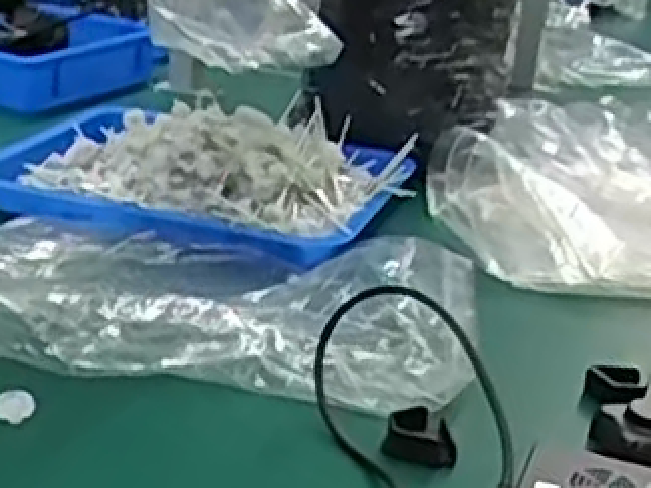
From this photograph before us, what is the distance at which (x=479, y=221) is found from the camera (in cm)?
100.0

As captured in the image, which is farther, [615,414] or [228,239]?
[228,239]

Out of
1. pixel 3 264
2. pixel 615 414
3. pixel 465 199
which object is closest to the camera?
pixel 615 414

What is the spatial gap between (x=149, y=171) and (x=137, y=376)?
0.939 feet

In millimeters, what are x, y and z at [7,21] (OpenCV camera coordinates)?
(-379, -265, 1351)

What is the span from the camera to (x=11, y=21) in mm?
1355

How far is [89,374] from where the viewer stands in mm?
660

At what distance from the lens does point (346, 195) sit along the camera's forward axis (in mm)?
914

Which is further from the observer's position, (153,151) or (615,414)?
(153,151)

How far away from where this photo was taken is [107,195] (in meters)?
0.890

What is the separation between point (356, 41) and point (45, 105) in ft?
1.159

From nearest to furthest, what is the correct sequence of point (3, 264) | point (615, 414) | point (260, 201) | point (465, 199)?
point (615, 414) → point (3, 264) → point (260, 201) → point (465, 199)

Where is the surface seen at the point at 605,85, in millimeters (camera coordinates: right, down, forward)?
(428, -243, 1749)

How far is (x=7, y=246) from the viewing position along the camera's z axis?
81.4 centimetres

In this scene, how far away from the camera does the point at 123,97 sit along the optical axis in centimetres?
122.0

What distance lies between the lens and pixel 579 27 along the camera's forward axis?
2137 mm

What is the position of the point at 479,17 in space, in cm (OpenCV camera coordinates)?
(14.4, -21.3, 107.0)

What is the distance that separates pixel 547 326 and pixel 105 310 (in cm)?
30.9

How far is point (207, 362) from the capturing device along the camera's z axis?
26.71 inches

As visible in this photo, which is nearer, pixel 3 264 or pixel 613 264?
pixel 3 264

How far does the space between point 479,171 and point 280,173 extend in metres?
0.236

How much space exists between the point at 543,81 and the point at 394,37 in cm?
70.5

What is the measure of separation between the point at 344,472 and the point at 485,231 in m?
0.414
